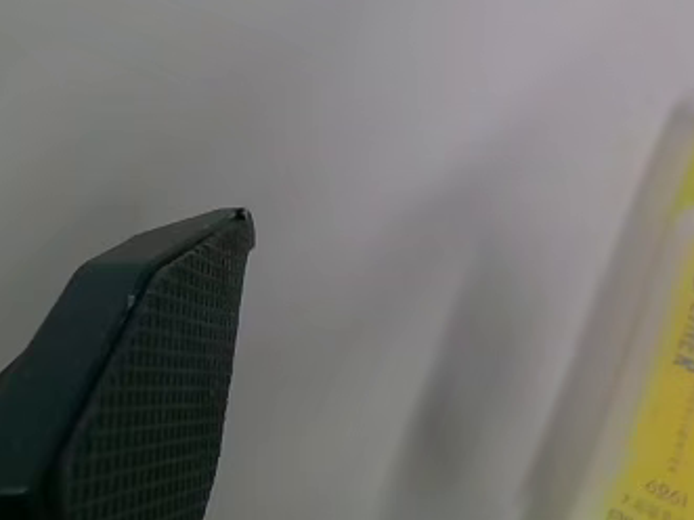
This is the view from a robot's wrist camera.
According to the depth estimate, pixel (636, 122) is 19 cm from the camera.
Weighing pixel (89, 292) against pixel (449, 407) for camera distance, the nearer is pixel (89, 292).
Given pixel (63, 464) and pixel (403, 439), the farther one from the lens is pixel (403, 439).
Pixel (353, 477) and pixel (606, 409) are 5 cm apart.
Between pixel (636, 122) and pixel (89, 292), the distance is 15 cm.
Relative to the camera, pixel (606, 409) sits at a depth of 14 cm.
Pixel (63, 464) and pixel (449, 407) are 9 cm apart.
